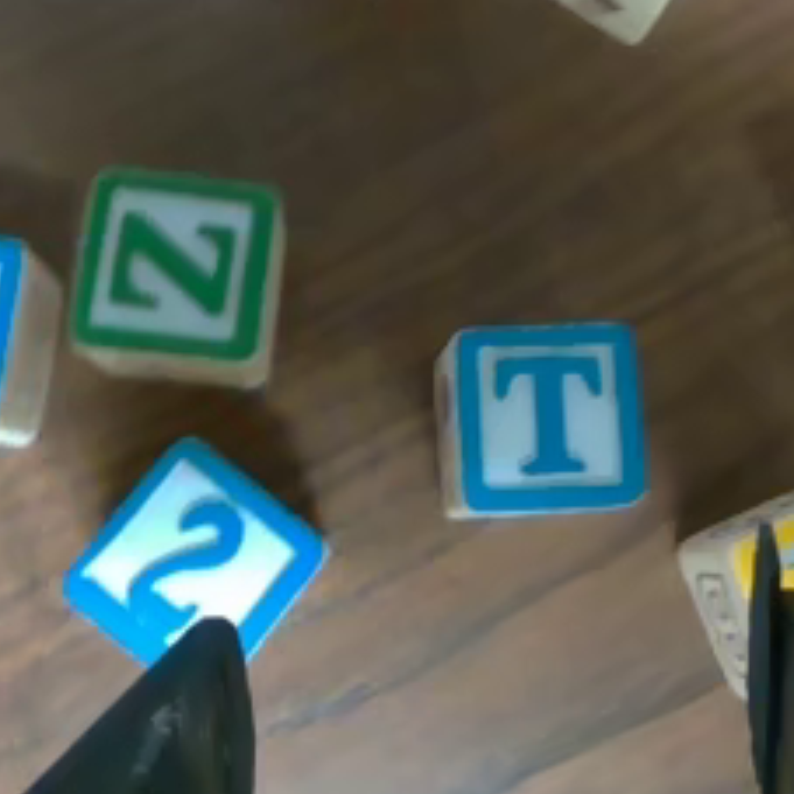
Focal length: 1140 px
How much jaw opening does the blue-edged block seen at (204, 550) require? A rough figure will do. 3 centimetres
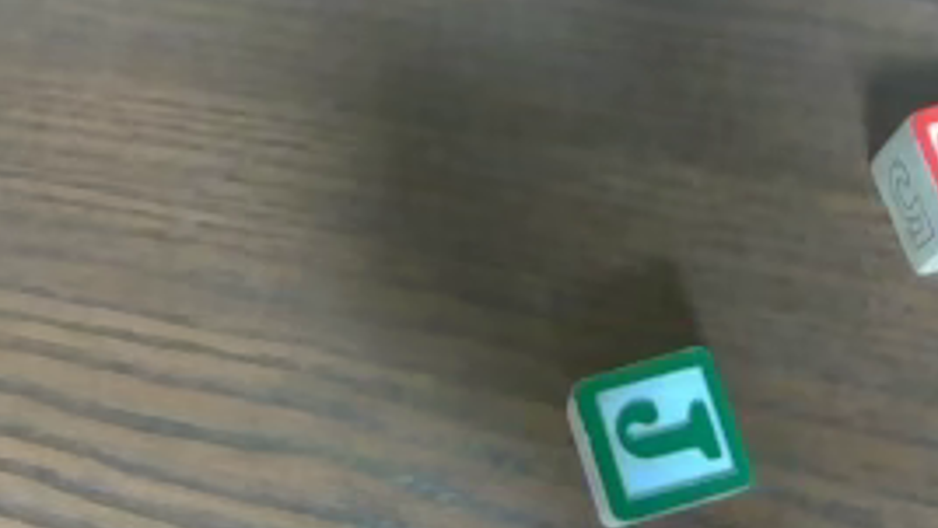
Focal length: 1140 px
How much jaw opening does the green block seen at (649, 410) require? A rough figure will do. 3 centimetres
